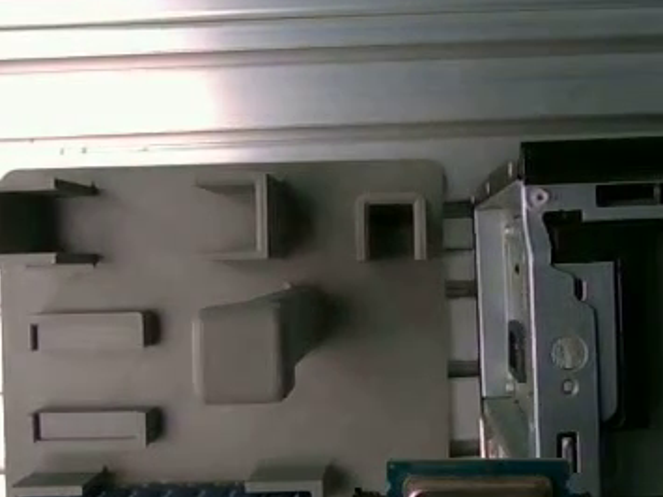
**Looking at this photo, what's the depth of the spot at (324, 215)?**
approximately 366mm

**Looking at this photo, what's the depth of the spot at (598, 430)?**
approximately 190mm

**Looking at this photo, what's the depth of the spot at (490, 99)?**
approximately 363mm

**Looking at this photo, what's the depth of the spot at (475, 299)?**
approximately 364mm

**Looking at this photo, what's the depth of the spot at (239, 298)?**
approximately 371mm

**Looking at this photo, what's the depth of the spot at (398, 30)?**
approximately 368mm

